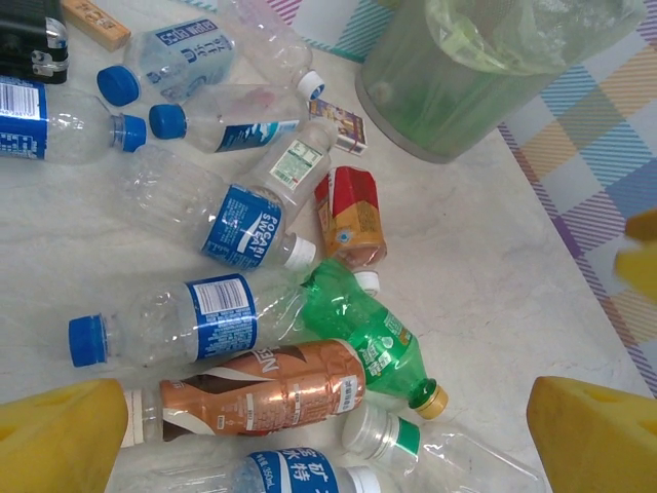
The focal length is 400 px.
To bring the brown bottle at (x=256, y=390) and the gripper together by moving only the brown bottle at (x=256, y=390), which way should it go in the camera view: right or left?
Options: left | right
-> right
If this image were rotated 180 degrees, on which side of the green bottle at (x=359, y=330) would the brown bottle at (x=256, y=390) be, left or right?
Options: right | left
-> right
